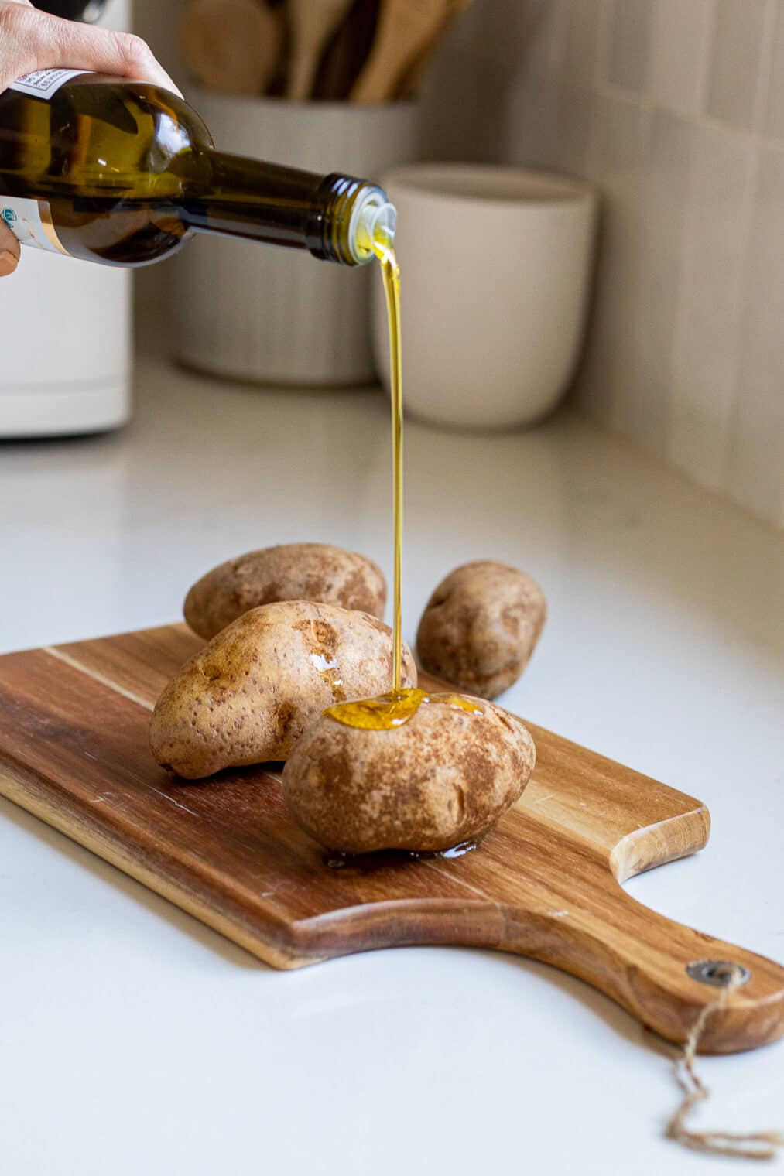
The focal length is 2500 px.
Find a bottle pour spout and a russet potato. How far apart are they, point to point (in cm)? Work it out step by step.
Bottle pour spout: pixel (372, 225), depth ≈ 95.5 cm
Russet potato: pixel (270, 683), depth ≈ 101.5 cm
Gap across the image ≈ 18.2 cm
Depth gap = 101.5 - 95.5 = 6.0 cm
Total distance = √(gap across the image² + depth gap²) = √(18.2² + 6.0²) = 19.2 cm
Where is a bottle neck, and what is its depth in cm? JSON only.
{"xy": [273, 203], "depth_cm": 96.7}
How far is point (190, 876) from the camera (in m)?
0.953
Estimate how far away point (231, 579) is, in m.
1.146
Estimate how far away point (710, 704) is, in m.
1.211
